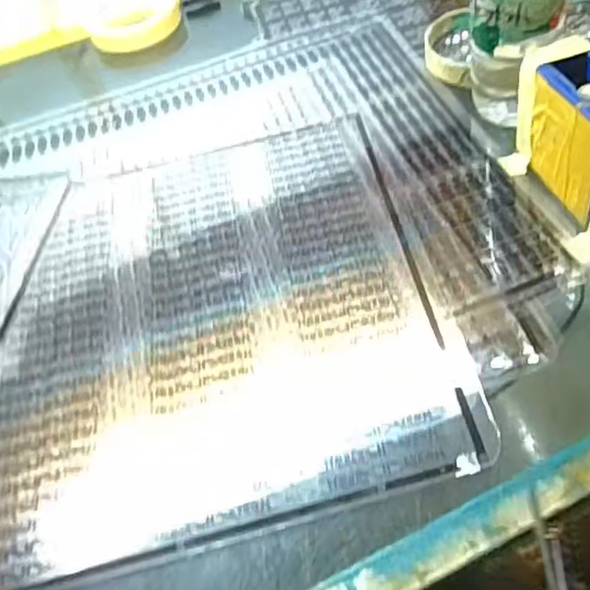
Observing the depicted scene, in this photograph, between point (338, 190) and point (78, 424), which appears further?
point (338, 190)

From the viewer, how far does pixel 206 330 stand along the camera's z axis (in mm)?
399

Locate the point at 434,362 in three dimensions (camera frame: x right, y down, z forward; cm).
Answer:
(7.9, 3.7, 35.4)

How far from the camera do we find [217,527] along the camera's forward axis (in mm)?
331

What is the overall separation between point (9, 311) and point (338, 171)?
0.239m

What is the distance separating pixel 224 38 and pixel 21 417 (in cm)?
41.1

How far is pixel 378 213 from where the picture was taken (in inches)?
16.84

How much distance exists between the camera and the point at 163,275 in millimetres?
432

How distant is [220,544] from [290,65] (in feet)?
1.316

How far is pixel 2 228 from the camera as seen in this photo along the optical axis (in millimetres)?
496

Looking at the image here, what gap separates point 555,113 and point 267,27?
349mm

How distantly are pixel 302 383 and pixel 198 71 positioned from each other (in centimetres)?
35.1

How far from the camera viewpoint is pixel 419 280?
38.6 centimetres

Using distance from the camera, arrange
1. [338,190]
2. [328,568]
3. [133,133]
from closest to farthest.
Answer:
1. [328,568]
2. [338,190]
3. [133,133]

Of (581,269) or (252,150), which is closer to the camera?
(581,269)

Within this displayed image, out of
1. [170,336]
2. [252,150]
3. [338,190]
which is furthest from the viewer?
[252,150]

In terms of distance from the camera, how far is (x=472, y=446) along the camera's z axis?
0.320 meters

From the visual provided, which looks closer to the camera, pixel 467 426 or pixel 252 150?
pixel 467 426

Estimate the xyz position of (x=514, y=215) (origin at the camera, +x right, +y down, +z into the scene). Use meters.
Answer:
(0.146, -0.053, 0.403)

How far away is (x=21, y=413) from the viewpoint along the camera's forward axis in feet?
1.286

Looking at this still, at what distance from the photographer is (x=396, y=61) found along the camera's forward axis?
533mm

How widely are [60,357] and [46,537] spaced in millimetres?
106

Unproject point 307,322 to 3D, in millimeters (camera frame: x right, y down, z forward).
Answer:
(9, 15, 388)
